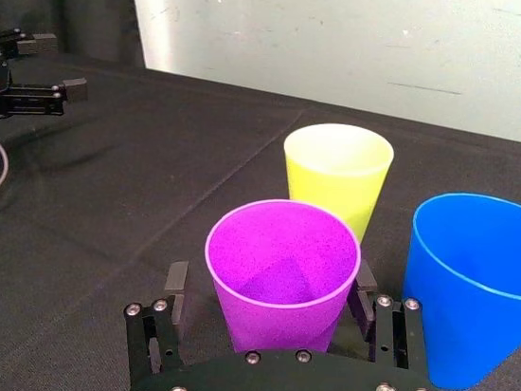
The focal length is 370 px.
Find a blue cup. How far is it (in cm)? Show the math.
Location: (475, 265)
Endpoints: (473, 195), (473, 384)
Size in pixels = 384 − 195 = 189 px
Actual size ≈ 9.0 cm
Depth = focal length × actual size / size in pixels = 370 × 9.0 / 189 = 17.6 cm
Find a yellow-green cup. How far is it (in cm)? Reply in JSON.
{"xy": [338, 163], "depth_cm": 25.0}
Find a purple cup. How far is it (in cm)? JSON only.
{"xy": [283, 258], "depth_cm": 20.5}
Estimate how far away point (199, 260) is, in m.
0.264
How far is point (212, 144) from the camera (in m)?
0.408
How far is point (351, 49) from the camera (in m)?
0.698
